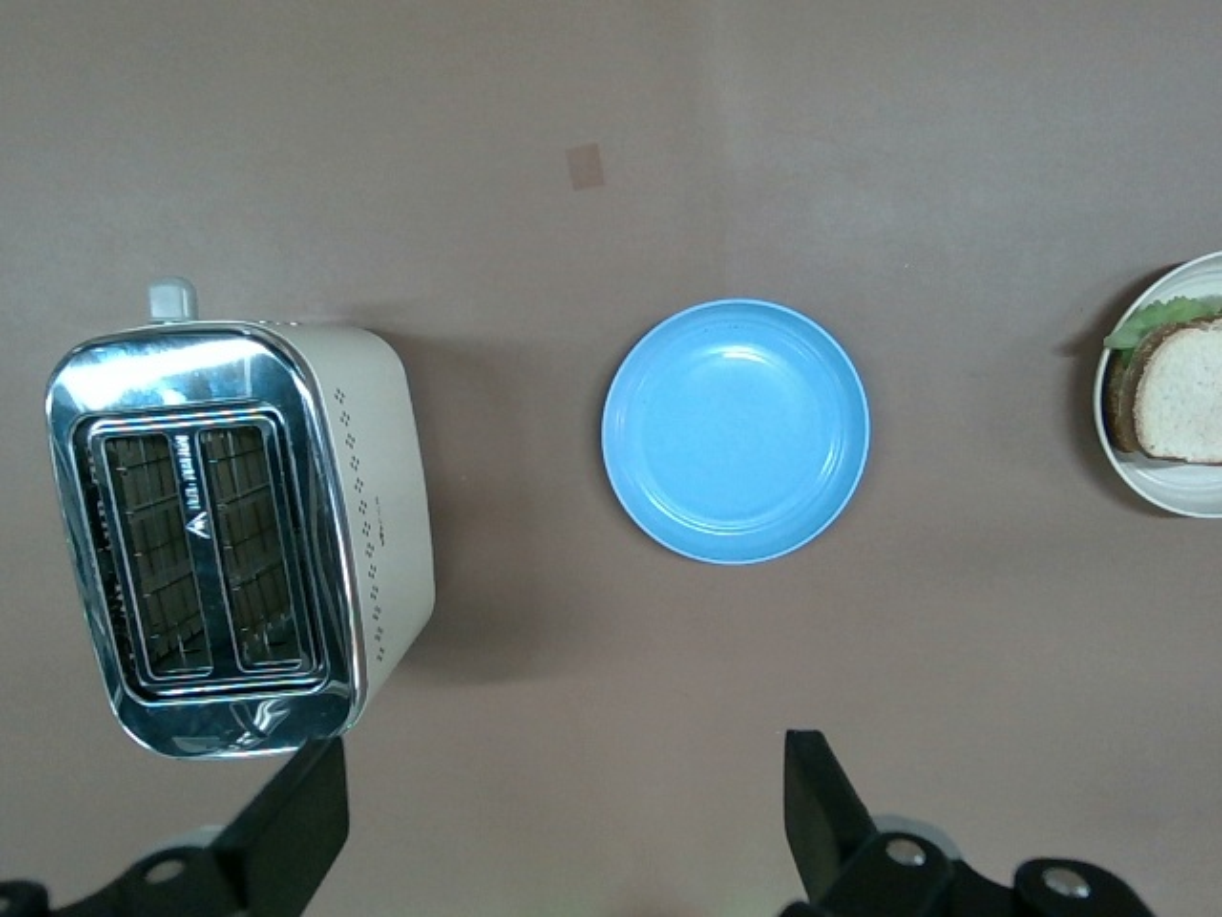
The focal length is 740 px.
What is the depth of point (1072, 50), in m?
0.526
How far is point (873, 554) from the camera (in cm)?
59.0
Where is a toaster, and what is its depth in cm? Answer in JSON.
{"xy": [239, 472], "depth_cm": 41.5}
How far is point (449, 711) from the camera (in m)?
0.616
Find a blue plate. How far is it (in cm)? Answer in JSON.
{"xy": [736, 419], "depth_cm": 56.4}
